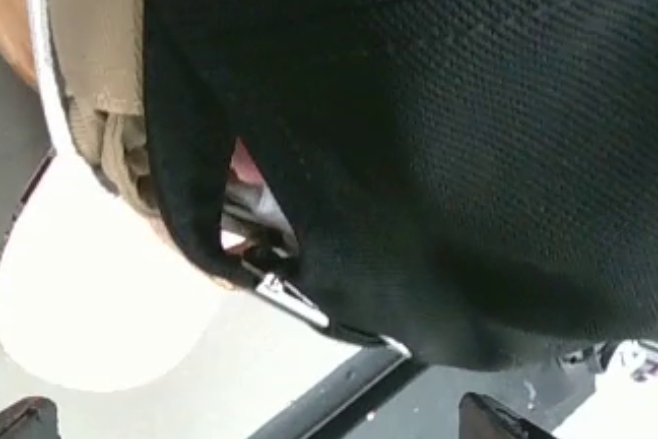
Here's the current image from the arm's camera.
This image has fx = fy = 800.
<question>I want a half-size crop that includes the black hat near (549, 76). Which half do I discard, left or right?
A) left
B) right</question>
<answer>A) left</answer>
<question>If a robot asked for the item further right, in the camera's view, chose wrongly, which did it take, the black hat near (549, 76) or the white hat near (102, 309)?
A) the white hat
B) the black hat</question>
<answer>A) the white hat</answer>
